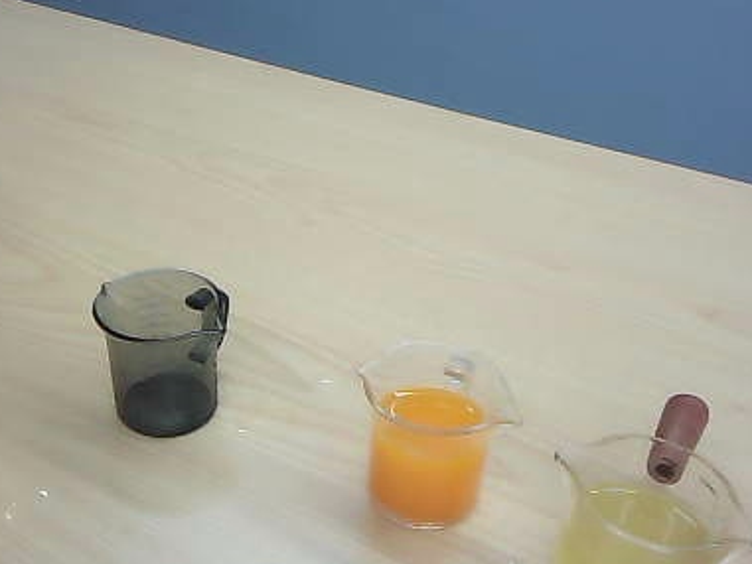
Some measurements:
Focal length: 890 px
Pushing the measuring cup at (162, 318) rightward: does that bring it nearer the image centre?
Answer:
yes
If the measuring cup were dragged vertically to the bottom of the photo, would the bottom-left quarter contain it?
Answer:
yes
